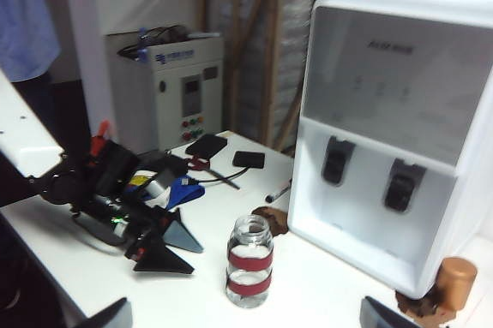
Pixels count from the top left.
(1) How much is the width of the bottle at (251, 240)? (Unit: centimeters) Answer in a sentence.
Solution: Width-wise, the bottle at (251, 240) comes in at 5.9 cm.
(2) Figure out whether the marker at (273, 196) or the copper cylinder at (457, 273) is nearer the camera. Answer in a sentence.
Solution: Comparing how far the copper cylinder at (457, 273) and the marker at (273, 196) are from the camera, the nearer is the copper cylinder.
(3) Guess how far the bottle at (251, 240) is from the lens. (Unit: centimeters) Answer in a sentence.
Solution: The camera sees the bottle at (251, 240) at a depth of 50.9 cm.
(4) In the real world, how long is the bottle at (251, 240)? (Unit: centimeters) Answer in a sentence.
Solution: Tip to tip, the bottle at (251, 240) measures about 13.7 cm.
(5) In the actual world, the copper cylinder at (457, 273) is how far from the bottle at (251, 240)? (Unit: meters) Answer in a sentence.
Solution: The Euclidean distance from the copper cylinder at (457, 273) to the bottle at (251, 240) measures 0.298 m.
